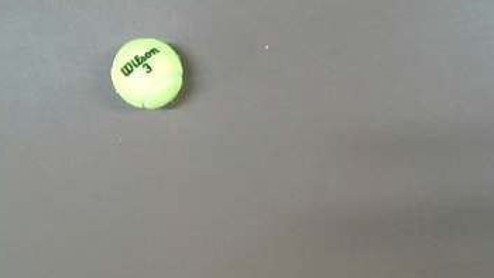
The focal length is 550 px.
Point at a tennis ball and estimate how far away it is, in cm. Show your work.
Location: (147, 74)
Endpoints: (110, 74), (185, 74)
Size in the image = 185 - 110 = 75 px
True size ~ 7.1 cm
Depth = focal length * true size / size in the image = 550 * 7.1 / 75 = 52.1 cm
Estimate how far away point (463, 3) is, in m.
0.565
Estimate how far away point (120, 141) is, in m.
0.583
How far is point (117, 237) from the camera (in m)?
0.599
